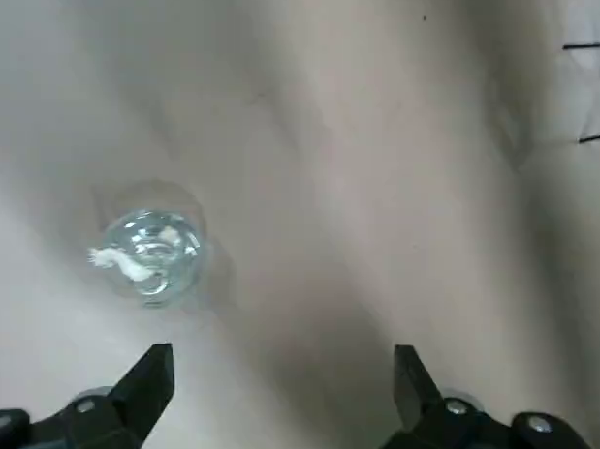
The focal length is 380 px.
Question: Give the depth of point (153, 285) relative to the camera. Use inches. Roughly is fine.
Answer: 13 in.

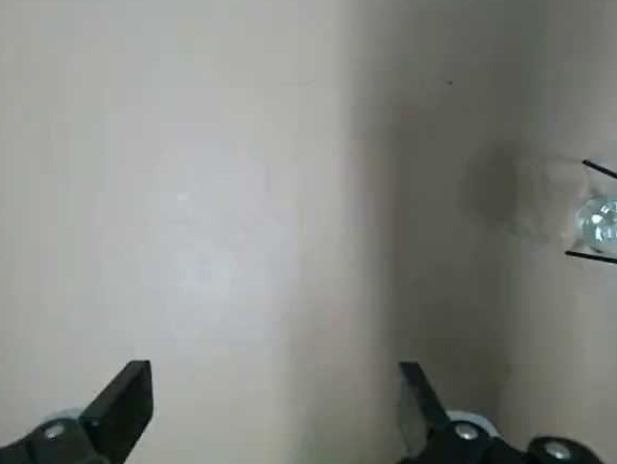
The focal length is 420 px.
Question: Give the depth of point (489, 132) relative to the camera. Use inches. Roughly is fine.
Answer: 20 in.

